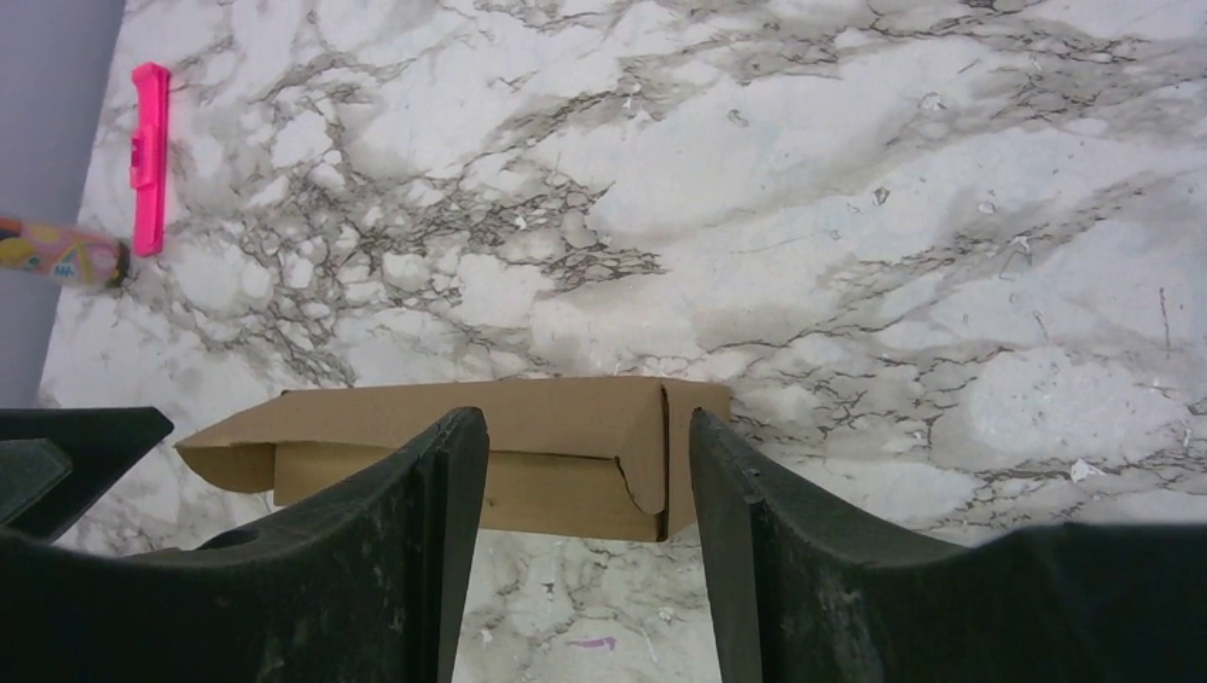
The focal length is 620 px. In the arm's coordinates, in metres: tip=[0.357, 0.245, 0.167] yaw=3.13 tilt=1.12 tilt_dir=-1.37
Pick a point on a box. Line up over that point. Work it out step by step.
Box: pixel (588, 477)
Where the gripper would land: (641, 432)
Error right in the picture ~ -0.023 m
Error up in the picture ~ -0.013 m
Picture right, in the arm's axes = (cos(yaw), sin(yaw)) = (cos(3.13), sin(3.13)) = (-1.000, 0.012)
Picture up, in the arm's axes = (-sin(yaw), cos(yaw)) = (-0.012, -1.000)
Move = error right * picture right + error up * picture up = -0.023 * (-1.000, 0.012) + (-0.013) * (-0.012, -1.000) = (0.023, 0.013) m
Goal = tip + move = (0.357, 0.245) + (0.023, 0.013) = (0.380, 0.258) m
Distance to move = sqrt(0.023**2 + 0.013**2) = 0.026 m
Lined up to begin with (within 0.02 m)? 0.026 >= 0.02, so no
